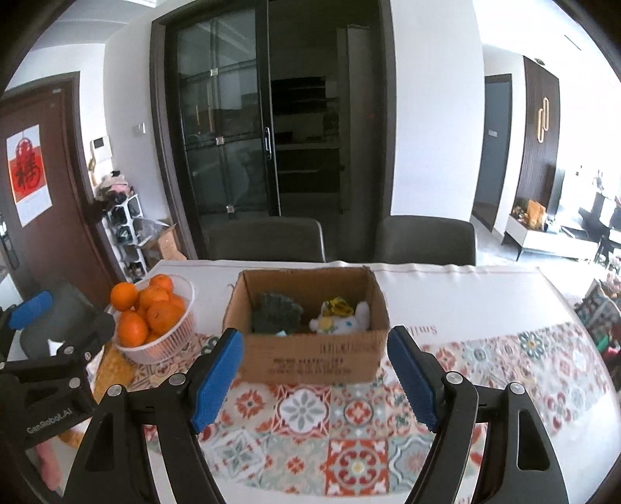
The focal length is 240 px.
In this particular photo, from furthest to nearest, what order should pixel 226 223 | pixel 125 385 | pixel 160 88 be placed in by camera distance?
1. pixel 160 88
2. pixel 226 223
3. pixel 125 385

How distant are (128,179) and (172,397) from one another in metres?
2.086

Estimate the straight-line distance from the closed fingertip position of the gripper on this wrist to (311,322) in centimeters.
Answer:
31.3

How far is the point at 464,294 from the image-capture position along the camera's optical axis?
1.814 ft

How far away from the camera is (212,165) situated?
144.6cm

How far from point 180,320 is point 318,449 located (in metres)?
0.348

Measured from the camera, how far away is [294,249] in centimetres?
70.9

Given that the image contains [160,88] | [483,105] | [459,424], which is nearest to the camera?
[459,424]

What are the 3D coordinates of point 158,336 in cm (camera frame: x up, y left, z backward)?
(-13.9, 31.1, -38.9)

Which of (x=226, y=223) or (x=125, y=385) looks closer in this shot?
(x=125, y=385)

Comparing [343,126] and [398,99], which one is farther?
[343,126]

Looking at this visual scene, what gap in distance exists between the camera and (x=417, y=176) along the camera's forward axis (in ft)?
4.195

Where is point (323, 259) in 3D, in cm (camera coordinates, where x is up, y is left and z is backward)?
(2.1, -2.7, -71.0)

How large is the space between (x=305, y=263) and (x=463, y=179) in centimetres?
124.5

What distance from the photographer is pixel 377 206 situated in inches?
64.19

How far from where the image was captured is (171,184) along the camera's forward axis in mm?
1439

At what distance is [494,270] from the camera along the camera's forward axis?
63.2 cm

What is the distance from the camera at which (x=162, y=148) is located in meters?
1.255

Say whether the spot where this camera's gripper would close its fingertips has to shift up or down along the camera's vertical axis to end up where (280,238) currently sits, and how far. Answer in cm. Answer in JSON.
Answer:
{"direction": "up", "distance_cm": 12.2}

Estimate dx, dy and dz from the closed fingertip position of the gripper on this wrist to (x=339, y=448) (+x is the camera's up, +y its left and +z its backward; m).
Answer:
(-0.242, -0.037, -0.158)

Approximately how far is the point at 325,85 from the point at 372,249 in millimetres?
2458

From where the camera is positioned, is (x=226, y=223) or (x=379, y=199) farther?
(x=379, y=199)

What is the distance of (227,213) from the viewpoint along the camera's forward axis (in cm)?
165.4

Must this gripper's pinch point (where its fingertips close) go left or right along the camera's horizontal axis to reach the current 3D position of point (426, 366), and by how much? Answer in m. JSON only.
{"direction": "right", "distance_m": 0.044}

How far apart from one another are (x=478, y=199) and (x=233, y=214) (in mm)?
3439

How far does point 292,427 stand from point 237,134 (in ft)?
5.120

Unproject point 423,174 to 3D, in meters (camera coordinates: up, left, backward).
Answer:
(0.560, -0.661, -1.268)
